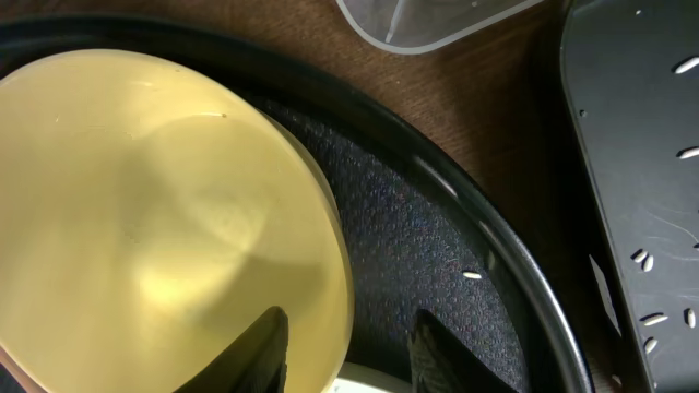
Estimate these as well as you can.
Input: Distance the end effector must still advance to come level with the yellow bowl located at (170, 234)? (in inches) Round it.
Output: 2 in forward.
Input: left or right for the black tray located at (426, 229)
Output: My answer: right.
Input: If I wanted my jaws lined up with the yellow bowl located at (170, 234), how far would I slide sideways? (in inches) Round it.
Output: 3 in to the left, approximately.
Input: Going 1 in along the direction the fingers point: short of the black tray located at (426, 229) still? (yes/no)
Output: yes
